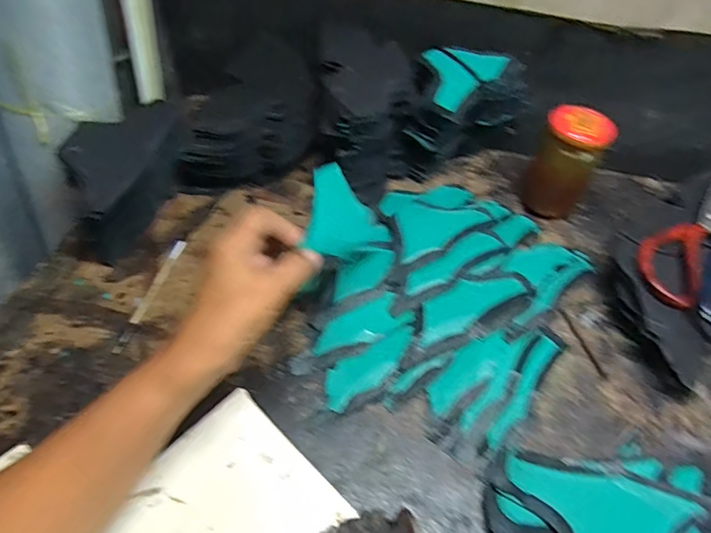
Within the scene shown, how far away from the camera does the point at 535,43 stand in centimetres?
55.2

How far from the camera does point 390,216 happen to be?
51.7 centimetres

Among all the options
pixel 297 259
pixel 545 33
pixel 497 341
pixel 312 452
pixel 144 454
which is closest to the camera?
pixel 144 454

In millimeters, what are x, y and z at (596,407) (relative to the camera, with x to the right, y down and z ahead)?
(204, 119, 407)

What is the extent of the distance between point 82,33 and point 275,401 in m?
0.41

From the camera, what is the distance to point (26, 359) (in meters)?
0.41

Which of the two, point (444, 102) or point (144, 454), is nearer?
point (144, 454)

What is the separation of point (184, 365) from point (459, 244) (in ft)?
0.99

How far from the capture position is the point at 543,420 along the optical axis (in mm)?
398

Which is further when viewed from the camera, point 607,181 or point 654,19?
point 607,181

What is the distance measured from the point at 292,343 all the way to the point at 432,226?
0.632 ft

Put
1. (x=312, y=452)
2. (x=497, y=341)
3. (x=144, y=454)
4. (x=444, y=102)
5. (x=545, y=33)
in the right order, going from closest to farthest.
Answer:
(x=144, y=454) < (x=312, y=452) < (x=497, y=341) < (x=444, y=102) < (x=545, y=33)

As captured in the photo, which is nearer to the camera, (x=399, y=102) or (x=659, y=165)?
(x=399, y=102)

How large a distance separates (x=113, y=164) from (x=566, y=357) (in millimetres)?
448

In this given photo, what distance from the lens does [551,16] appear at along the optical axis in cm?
53.4

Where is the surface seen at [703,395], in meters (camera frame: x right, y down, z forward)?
(0.302, 0.112, 0.417)

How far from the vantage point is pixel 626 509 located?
1.074 feet

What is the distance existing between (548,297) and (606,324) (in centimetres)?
6.0

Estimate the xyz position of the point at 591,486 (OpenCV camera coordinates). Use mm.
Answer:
(165, 154, 338)

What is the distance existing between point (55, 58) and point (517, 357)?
1.717ft

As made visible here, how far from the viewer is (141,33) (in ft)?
1.85

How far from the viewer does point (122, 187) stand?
1.447ft

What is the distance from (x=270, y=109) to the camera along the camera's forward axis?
535mm
